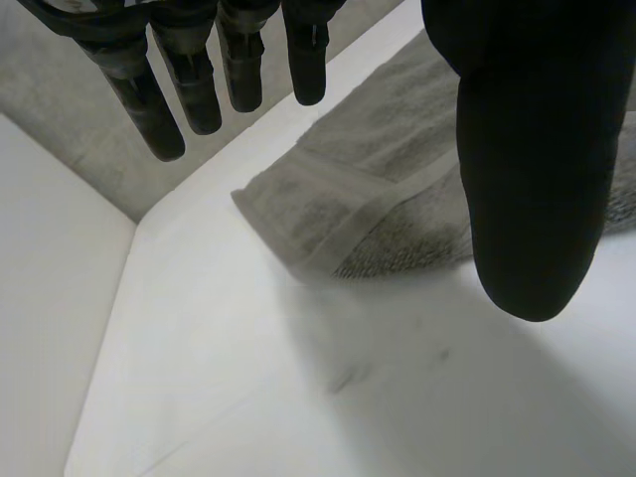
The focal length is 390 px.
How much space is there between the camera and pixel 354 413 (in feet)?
0.616

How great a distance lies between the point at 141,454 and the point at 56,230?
0.381m

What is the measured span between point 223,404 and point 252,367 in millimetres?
29

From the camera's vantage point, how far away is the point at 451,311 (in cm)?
19.3

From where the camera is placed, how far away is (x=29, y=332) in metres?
0.384

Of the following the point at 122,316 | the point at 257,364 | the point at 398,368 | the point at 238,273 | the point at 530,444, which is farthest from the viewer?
the point at 122,316

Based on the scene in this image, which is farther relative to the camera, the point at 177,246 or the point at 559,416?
the point at 177,246

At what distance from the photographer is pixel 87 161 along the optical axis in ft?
2.166

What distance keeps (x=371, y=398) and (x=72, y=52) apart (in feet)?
2.184

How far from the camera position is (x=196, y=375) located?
287 millimetres

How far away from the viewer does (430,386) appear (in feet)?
0.571

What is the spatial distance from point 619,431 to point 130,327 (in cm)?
42.1

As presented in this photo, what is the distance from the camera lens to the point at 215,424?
24.0cm

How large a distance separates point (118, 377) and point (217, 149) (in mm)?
450

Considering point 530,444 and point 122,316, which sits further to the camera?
point 122,316

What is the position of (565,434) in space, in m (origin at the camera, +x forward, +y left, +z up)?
(0.135, -0.086, -0.067)

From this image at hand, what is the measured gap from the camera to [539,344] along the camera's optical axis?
15.9cm

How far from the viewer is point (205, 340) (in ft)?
1.018

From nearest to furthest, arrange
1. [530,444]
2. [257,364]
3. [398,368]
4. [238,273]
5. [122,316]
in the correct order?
[530,444] < [398,368] < [257,364] < [238,273] < [122,316]

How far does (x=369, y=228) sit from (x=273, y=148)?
0.990 ft

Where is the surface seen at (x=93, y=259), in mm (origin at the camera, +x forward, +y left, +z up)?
(545, 316, -25)

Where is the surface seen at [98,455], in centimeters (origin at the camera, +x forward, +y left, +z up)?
(29.9, 17.0, -16.5)

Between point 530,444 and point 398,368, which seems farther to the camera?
point 398,368
